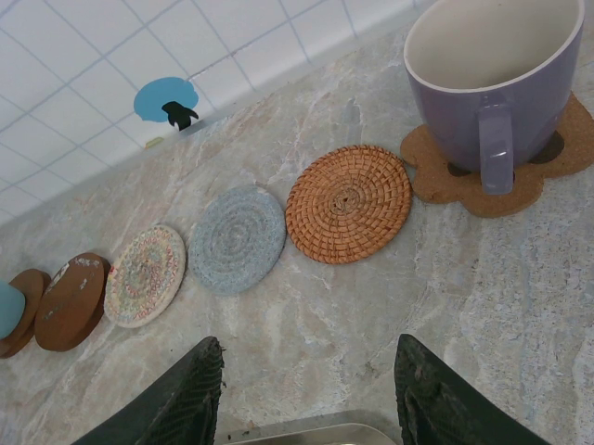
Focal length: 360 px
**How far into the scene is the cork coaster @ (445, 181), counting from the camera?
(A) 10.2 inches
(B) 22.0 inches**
A

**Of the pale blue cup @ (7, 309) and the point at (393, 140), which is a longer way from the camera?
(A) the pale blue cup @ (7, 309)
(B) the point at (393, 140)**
A

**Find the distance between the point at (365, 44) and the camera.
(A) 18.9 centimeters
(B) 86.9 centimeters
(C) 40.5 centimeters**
C

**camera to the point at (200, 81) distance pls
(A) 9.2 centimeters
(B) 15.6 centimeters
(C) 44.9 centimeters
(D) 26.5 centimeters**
C

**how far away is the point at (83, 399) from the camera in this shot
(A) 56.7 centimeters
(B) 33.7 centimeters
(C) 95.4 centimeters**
B

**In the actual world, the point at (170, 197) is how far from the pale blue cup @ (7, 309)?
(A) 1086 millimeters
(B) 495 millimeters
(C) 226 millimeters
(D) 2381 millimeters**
C

